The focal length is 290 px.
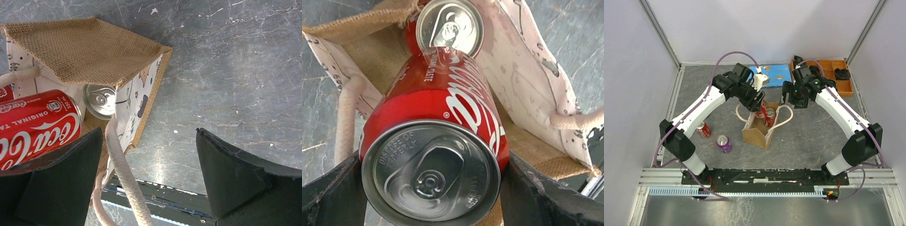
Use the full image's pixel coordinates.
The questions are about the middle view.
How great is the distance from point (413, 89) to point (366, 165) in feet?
0.113

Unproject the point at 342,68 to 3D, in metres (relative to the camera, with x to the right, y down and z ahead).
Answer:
(-0.075, -0.030, 0.188)

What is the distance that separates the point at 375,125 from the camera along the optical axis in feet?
0.354

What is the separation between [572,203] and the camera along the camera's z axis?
7.9 centimetres

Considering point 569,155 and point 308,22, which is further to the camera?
point 308,22

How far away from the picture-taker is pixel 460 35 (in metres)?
0.221

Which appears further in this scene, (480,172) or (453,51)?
(453,51)

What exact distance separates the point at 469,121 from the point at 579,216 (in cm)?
5.0

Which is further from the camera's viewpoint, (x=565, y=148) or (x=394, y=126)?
(x=565, y=148)

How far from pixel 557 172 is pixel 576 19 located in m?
0.227

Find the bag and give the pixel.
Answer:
[498,38]

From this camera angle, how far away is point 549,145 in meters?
0.263

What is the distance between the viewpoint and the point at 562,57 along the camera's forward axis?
1.212 feet

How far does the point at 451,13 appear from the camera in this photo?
8.48 inches

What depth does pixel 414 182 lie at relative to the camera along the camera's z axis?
10.7 centimetres

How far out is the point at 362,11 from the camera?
306 millimetres

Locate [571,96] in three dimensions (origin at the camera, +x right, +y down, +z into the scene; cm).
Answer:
(8.7, -1.2, 21.3)
